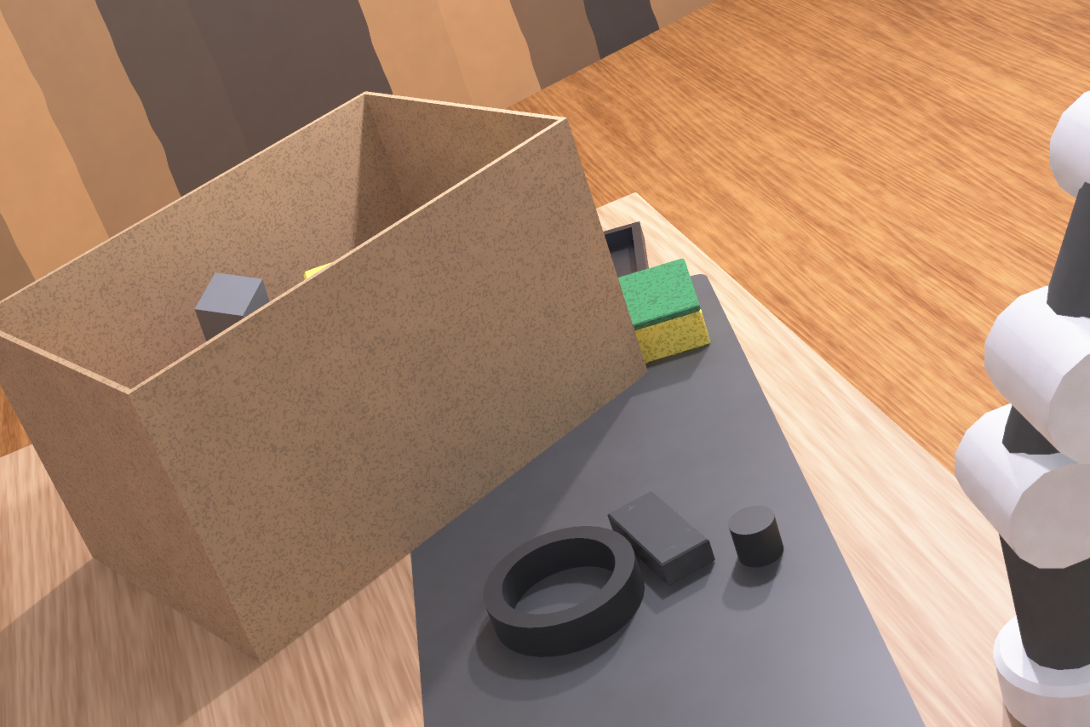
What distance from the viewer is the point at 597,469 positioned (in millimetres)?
1224

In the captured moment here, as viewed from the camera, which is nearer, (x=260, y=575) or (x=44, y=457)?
(x=260, y=575)

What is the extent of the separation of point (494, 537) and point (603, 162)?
2.488 metres

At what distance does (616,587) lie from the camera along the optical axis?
105.5 centimetres

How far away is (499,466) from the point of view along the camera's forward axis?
1243 mm

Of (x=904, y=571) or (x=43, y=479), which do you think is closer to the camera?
(x=904, y=571)

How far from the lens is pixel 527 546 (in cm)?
112.4

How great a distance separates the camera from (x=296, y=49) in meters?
3.770

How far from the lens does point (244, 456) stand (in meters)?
1.101

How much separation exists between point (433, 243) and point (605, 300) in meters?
0.170

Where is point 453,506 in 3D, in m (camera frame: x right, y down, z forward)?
(-0.066, 0.103, 1.222)

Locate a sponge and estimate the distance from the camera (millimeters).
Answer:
(664, 310), 1321 millimeters

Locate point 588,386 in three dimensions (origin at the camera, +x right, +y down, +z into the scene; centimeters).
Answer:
(3.3, 1.7, 128.4)

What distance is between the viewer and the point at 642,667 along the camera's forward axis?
3.346 feet

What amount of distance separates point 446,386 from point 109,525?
274 mm

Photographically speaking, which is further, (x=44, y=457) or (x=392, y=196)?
(x=392, y=196)

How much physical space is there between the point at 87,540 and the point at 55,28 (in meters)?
2.416

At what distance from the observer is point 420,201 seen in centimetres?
143.5
